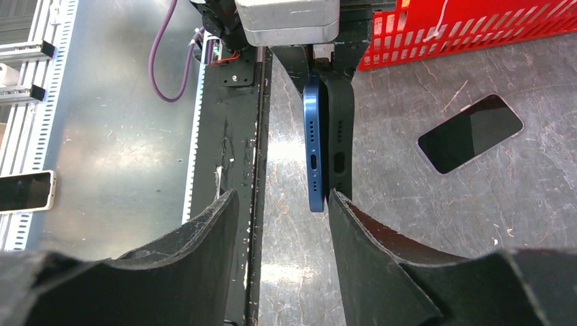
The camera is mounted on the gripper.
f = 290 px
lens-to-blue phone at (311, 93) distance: 14.0 centimetres
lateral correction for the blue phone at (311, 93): Right
